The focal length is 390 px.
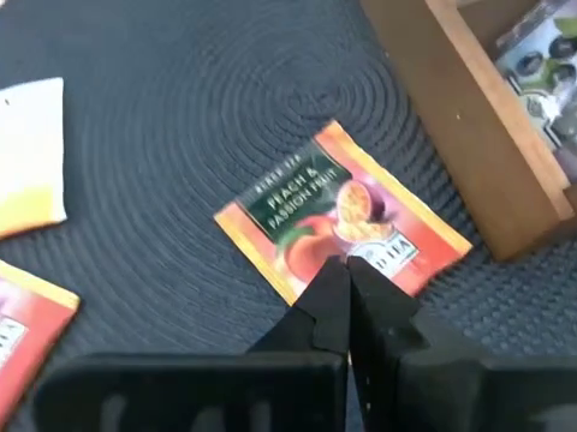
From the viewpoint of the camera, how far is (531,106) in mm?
127

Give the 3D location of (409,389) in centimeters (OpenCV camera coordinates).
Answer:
(1.9, 2.7, 5.9)

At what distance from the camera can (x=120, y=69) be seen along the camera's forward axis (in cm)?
20.2

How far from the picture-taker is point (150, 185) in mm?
173

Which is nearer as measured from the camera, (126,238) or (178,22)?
(126,238)

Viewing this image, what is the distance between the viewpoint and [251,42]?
199mm

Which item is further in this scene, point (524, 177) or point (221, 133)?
point (221, 133)

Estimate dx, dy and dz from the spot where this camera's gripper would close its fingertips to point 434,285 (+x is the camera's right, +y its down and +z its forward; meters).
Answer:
(0.037, 0.008, 0.033)

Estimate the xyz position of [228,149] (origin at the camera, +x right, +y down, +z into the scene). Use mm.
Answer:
(-26, -30, 176)

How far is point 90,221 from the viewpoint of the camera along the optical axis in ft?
0.557

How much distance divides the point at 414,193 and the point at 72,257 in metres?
0.142

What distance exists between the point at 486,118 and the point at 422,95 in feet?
0.145

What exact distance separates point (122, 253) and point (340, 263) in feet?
0.335

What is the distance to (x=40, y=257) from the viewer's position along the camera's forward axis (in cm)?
16.6

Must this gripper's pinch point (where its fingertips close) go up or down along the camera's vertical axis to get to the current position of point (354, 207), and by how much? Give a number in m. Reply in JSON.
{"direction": "up", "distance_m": 0.021}

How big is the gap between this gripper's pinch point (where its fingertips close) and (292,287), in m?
0.040

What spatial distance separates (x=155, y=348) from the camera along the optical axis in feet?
0.479

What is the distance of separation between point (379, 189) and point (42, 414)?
0.136m

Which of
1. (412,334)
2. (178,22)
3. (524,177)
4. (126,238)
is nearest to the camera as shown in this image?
(412,334)

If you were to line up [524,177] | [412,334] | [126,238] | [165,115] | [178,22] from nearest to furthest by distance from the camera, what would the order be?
[412,334]
[524,177]
[126,238]
[165,115]
[178,22]

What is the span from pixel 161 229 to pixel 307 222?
0.199 ft

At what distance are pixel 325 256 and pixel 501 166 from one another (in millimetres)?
68

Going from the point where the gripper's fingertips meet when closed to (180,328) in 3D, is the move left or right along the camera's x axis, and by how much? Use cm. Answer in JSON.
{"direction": "left", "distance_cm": 5.7}

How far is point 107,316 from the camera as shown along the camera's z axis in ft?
0.502

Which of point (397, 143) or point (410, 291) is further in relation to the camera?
point (397, 143)

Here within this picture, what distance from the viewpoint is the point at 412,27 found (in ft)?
0.495

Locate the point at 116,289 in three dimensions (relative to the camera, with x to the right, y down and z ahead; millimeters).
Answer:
(-67, 29, 157)
